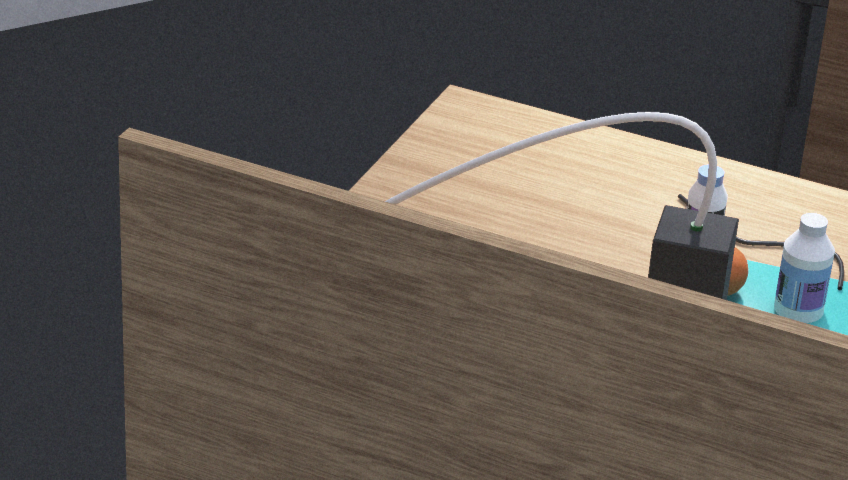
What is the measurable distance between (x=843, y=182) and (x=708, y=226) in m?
1.906

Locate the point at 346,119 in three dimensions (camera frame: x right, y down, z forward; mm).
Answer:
(-160, -249, 4649)

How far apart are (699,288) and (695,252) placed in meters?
0.046

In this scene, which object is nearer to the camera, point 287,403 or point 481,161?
point 287,403

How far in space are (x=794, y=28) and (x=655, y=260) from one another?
6.393 feet

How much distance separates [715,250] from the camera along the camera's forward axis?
2.407 metres

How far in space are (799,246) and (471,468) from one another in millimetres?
538

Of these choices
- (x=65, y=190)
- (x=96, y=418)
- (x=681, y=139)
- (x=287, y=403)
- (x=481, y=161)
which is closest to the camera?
(x=287, y=403)

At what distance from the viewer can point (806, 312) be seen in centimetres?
253.4

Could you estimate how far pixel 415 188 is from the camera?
2.507 m

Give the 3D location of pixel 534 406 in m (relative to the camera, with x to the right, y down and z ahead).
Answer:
(0.103, 0.156, 2.105)

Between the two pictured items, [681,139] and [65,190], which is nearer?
[65,190]

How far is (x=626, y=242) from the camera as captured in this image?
266.5cm

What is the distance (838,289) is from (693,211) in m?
0.243

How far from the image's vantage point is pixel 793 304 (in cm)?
253.1

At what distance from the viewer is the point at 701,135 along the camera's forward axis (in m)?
2.389

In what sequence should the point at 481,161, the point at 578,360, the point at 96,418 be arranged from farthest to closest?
the point at 96,418, the point at 481,161, the point at 578,360

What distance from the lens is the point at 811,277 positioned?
8.228 feet

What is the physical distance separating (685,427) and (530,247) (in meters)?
0.216

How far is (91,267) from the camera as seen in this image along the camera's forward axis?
13.599 ft

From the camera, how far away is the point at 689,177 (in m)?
2.798

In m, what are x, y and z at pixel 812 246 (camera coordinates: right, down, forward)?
(0.430, 0.007, 2.496)

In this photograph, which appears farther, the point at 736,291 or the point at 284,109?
the point at 284,109
